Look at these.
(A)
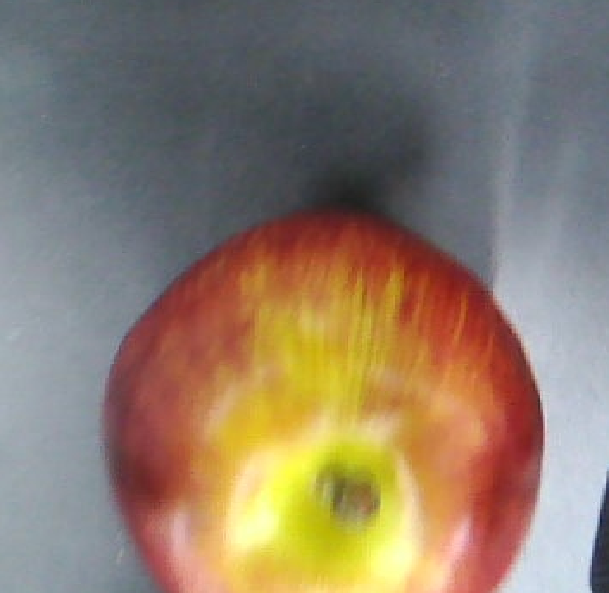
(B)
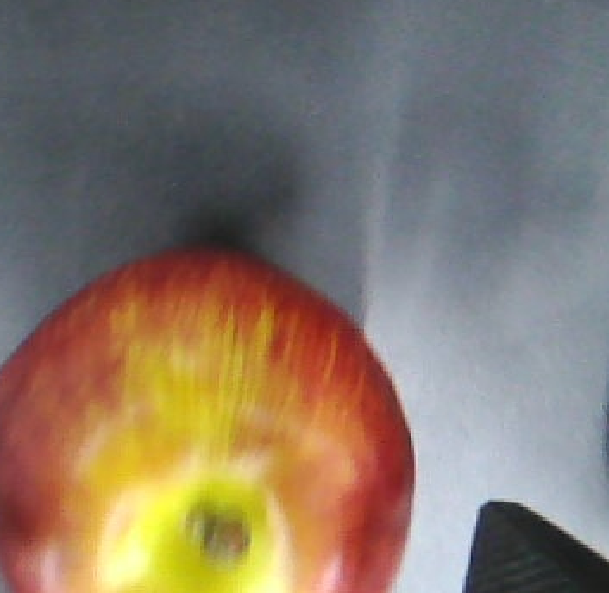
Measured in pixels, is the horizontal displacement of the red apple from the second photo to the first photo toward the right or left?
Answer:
right
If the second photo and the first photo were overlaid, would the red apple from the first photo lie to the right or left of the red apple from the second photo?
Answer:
right
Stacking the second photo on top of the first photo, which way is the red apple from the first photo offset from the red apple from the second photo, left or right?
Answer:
right
